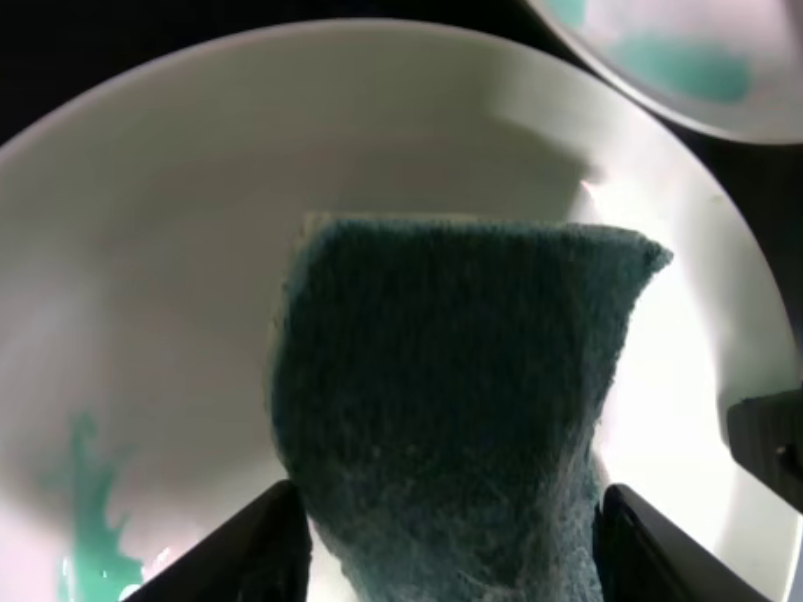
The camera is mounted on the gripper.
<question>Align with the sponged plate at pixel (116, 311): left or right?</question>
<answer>Left.</answer>
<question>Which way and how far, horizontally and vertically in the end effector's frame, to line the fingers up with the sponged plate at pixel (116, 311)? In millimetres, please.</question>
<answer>Left: 59 mm, up: 28 mm.</answer>
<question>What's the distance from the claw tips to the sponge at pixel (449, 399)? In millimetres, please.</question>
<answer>23 mm.</answer>
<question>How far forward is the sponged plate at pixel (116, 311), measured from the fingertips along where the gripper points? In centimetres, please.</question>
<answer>1.9 cm.</answer>
